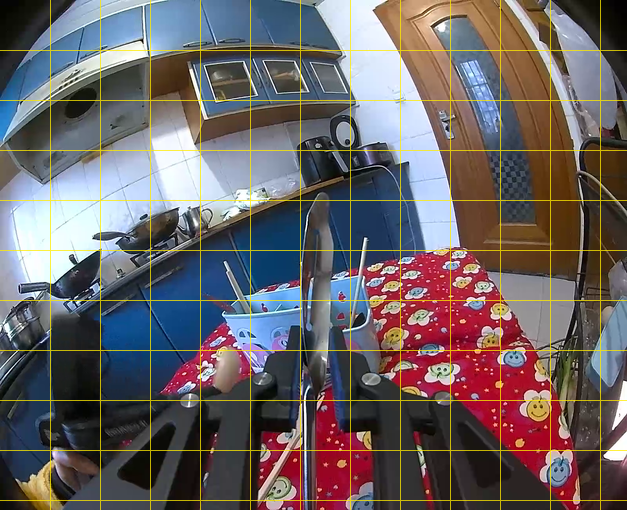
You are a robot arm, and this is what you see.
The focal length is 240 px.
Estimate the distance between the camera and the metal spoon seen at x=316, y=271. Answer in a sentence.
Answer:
From the viewpoint of this photo, the metal spoon seen at x=316, y=271 is 116 millimeters away.
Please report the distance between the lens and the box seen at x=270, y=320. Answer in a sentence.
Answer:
The range from the camera to the box seen at x=270, y=320 is 274 millimeters.
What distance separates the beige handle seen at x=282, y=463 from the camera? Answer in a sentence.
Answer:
From where the picture was taken, the beige handle seen at x=282, y=463 is about 180 millimeters away.
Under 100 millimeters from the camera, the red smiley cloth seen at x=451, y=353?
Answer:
No
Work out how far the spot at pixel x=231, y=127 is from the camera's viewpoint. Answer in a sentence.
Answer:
By my estimate, the spot at pixel x=231, y=127 is 1138 millimeters from the camera.
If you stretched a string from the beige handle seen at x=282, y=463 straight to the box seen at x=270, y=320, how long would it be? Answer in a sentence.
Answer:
The distance of the beige handle seen at x=282, y=463 from the box seen at x=270, y=320 is about 163 millimeters.
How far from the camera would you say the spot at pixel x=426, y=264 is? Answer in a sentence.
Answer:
The camera is separated from the spot at pixel x=426, y=264 by 467 millimeters.
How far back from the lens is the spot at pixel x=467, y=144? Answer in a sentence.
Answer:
The distance between the lens and the spot at pixel x=467, y=144 is 1020 millimeters.
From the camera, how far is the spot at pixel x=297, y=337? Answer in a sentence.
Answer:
The spot at pixel x=297, y=337 appears at a camera distance of 105 millimeters.
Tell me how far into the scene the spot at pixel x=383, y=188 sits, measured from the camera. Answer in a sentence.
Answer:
By my estimate, the spot at pixel x=383, y=188 is 1304 millimeters from the camera.
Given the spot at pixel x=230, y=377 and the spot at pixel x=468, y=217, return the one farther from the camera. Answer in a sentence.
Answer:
Between the spot at pixel x=230, y=377 and the spot at pixel x=468, y=217, the more distant from the lens is the spot at pixel x=468, y=217.
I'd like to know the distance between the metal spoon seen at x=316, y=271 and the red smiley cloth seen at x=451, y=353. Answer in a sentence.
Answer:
The Euclidean distance from the metal spoon seen at x=316, y=271 to the red smiley cloth seen at x=451, y=353 measures 242 millimeters.
